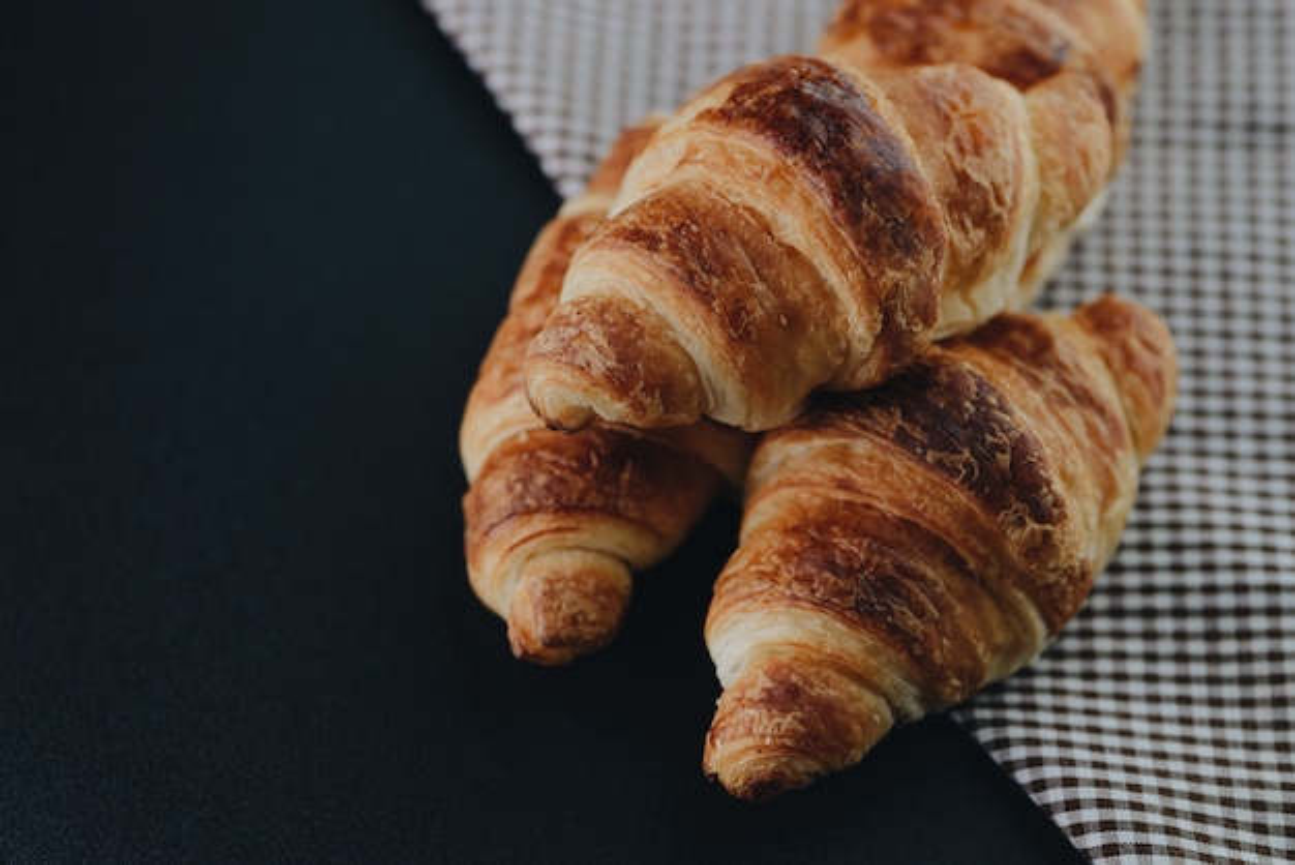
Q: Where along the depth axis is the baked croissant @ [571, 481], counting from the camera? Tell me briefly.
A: I'd say 55.1 cm.
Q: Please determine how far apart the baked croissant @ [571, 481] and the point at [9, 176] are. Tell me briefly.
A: Roughly 21.6 cm.
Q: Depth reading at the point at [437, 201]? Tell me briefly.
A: It's roughly 68.5 cm from the lens.
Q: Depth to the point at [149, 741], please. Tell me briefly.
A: About 55.3 cm.
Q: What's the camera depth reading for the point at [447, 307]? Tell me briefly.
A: The point at [447, 307] sits about 65.7 cm away.
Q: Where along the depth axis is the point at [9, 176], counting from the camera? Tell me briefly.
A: It's 66.7 cm away.
